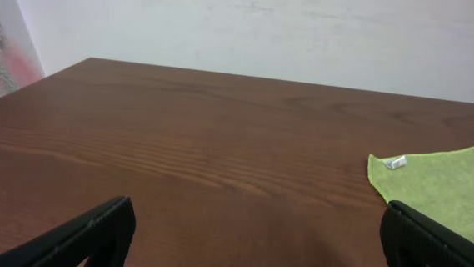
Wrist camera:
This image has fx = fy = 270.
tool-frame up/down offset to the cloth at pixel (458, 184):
0.16 metres down.
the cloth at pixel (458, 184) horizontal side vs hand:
Right.
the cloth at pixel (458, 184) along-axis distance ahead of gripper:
0.21 metres.
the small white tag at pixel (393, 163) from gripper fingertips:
0.35 metres.
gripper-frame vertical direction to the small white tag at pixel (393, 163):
Down.
